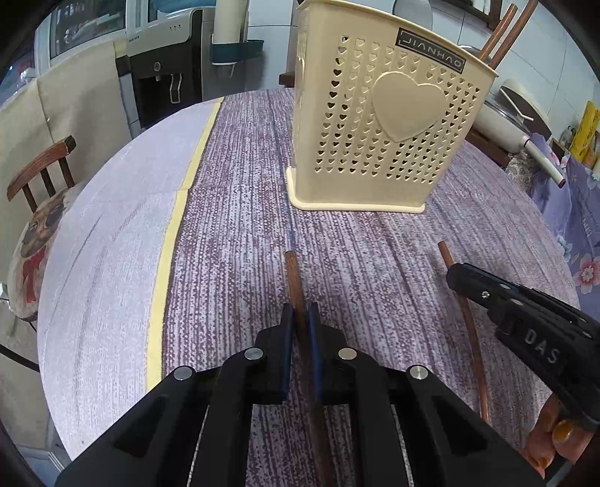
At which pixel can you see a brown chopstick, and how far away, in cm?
(x=293, y=273), 14 centimeters
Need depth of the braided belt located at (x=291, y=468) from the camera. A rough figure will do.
Not in view.
